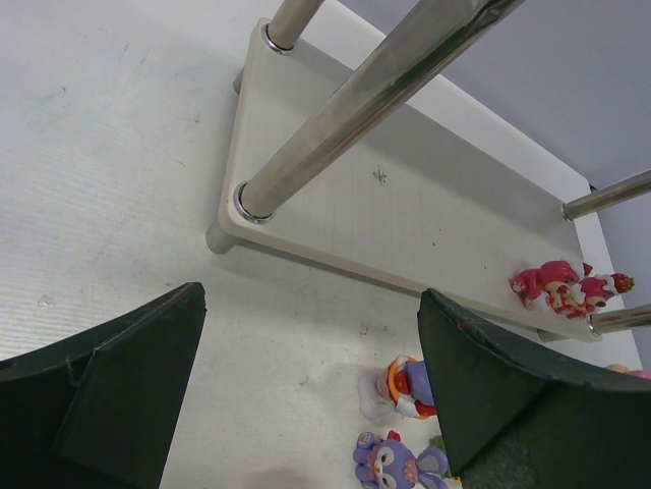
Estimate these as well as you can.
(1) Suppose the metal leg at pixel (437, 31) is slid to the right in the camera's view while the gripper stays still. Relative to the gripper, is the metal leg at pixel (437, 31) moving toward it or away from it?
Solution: away from it
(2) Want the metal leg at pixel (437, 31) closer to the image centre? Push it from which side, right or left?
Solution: right
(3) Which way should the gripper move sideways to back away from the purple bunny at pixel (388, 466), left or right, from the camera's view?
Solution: left
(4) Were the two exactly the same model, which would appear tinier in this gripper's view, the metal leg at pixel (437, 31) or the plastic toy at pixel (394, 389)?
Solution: the plastic toy
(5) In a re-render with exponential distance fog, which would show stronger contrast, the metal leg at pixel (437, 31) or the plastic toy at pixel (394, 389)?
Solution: the metal leg
